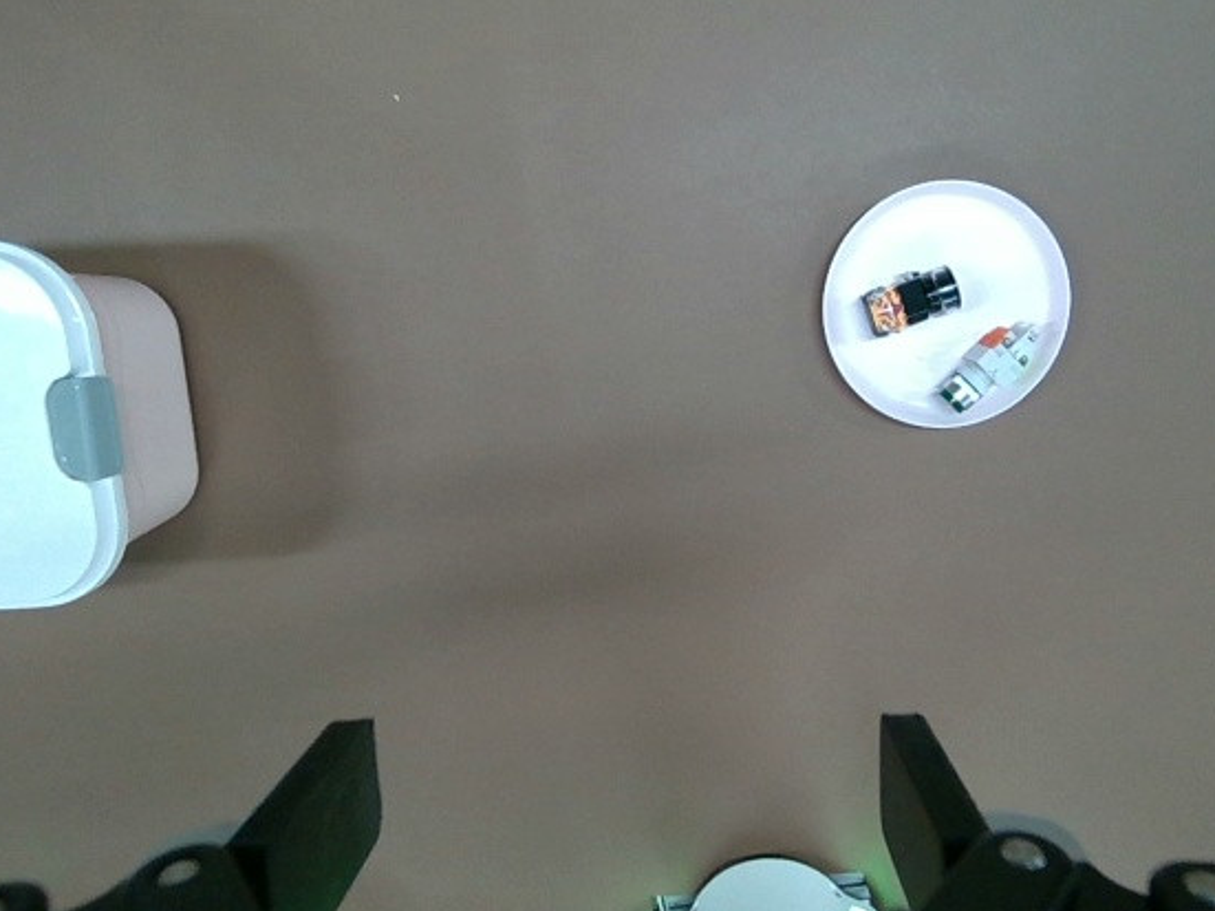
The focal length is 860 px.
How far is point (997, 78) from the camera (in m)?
0.624
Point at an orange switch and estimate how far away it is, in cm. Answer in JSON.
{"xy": [997, 365], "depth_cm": 62.8}
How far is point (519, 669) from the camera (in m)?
0.717
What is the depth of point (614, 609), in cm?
70.5
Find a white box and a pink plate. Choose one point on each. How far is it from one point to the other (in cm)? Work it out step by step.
White box: pixel (27, 484), depth ~ 53.6 cm
Pink plate: pixel (947, 232), depth ~ 64.0 cm
Gap across the image ~ 64.1 cm
Depth gap = 64.0 - 53.6 = 10.4 cm
Distance = sqrt(gap across the image**2 + depth gap**2) = sqrt(64.1**2 + 10.4**2) = 64.9 cm
